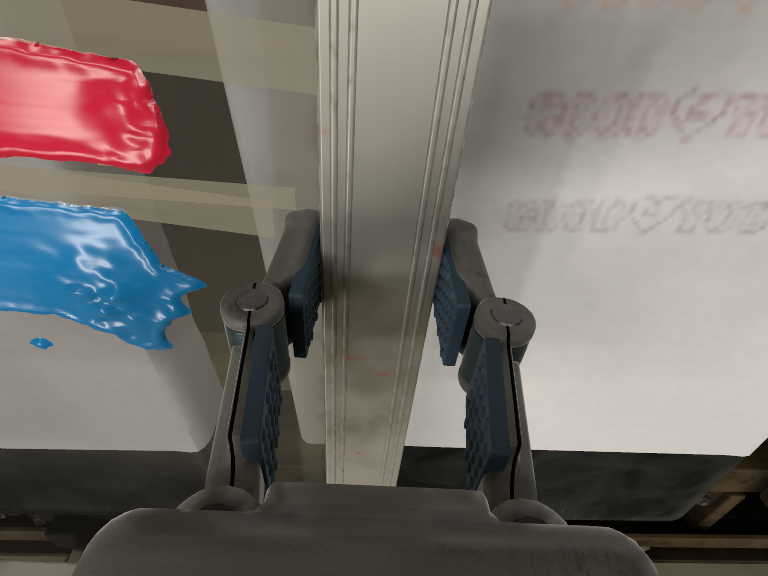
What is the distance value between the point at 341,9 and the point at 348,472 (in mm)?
190

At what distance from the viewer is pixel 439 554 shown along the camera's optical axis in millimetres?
50

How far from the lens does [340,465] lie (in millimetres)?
201

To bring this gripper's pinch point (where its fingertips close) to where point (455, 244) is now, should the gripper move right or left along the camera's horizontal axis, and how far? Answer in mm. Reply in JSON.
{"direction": "right", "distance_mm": 23}

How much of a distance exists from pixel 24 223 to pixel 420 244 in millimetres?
135

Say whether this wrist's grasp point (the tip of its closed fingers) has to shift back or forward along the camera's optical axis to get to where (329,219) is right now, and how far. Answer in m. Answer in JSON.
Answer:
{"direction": "back", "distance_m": 0.020}

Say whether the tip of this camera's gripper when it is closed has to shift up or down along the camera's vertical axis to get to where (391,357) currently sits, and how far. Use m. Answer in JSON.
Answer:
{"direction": "down", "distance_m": 0.031}

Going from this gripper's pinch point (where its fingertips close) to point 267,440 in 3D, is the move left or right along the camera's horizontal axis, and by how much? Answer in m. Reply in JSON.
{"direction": "left", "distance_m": 0.021}

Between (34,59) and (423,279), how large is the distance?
0.12 metres

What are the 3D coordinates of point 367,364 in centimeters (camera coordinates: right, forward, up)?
(-0.6, 15.5, -2.8)

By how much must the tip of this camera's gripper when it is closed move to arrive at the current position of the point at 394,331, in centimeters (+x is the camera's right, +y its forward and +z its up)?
(0.5, 0.8, -2.1)

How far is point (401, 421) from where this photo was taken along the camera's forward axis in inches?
6.98

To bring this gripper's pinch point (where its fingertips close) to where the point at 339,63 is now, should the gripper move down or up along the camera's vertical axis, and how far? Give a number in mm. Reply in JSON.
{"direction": "up", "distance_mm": 43}

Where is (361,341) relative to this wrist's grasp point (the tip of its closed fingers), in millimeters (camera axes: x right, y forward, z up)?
(-6, 11, -25)

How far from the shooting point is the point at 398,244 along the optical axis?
12.1 cm

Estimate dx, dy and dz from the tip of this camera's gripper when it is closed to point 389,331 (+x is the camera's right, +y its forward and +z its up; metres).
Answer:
(0.003, 0.008, -0.021)

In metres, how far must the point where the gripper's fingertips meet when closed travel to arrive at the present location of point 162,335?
0.10

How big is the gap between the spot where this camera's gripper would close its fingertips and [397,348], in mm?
31

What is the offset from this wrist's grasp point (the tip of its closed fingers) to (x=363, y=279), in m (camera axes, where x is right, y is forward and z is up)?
(-0.005, -0.006, -0.004)

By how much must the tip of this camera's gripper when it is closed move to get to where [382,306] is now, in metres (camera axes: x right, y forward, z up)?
(0.001, 0.001, -0.012)
